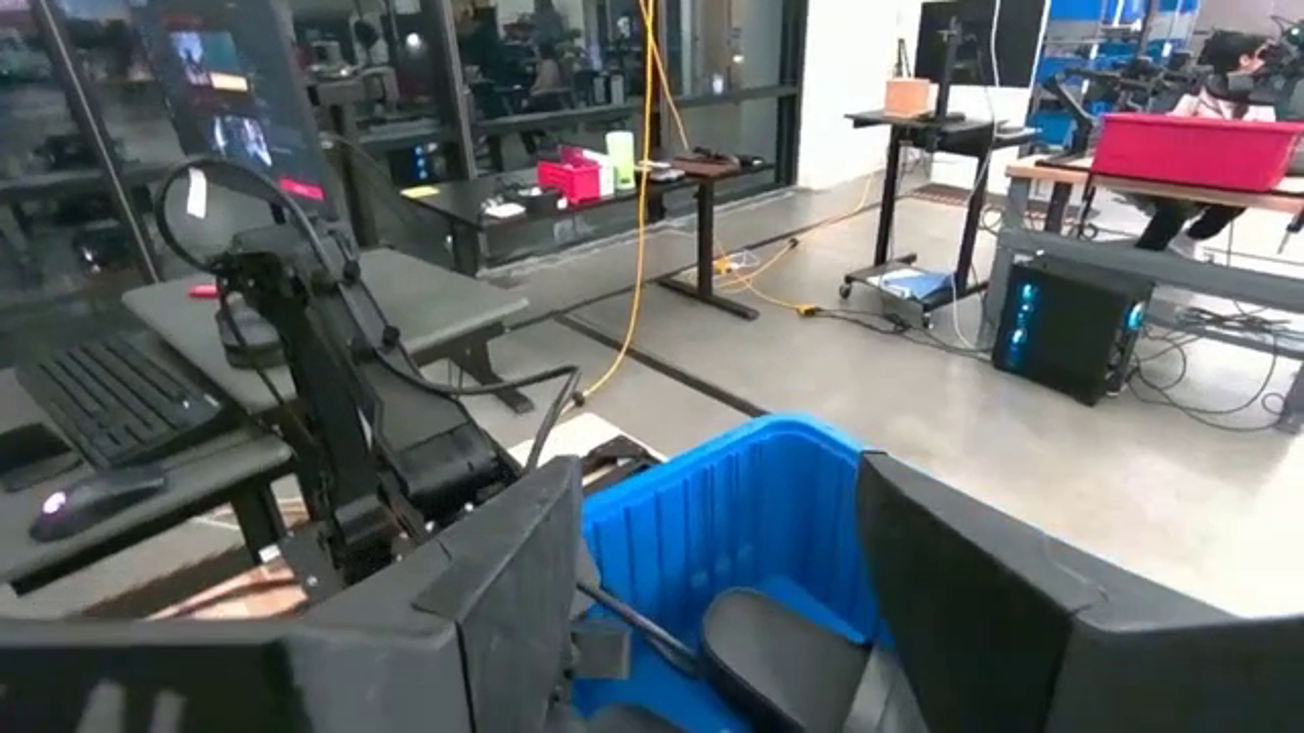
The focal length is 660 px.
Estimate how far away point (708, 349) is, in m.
3.280
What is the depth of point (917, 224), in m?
4.613
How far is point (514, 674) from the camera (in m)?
0.072
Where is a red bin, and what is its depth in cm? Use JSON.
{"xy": [1197, 151], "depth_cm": 227.1}
